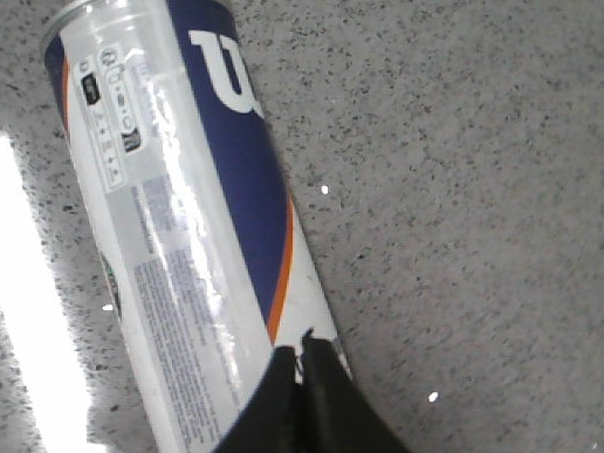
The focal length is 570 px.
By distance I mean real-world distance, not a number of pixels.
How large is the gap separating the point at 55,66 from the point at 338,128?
0.402 ft

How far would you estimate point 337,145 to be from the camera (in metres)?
0.26

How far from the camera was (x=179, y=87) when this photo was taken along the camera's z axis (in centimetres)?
17.3

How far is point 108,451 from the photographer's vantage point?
0.21m

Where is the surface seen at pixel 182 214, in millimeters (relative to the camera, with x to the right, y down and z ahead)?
(-35, -3, 166)

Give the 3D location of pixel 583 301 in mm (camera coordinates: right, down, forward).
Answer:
(131, 35, 269)

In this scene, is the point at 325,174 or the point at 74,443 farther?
the point at 325,174

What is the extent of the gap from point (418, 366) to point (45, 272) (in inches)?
6.18

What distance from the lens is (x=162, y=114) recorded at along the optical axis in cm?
17.0

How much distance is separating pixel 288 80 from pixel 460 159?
0.290 ft

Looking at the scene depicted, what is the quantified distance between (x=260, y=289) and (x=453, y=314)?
0.390ft

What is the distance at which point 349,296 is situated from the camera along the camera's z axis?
246 millimetres

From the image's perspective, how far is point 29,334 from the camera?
8.53 inches

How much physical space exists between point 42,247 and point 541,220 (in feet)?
0.72

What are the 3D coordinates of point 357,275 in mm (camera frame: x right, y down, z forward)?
(24, 21, 249)

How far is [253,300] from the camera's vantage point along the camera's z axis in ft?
0.55

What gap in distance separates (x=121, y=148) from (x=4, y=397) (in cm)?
11.1

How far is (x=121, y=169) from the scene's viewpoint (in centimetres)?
16.9

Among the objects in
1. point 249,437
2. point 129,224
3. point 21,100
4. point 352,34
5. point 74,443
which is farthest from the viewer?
point 352,34

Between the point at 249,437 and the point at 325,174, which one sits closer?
the point at 249,437

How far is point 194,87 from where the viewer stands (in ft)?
0.58

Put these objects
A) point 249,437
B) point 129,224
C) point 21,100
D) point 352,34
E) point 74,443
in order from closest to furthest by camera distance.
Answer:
point 249,437 < point 129,224 < point 74,443 < point 21,100 < point 352,34
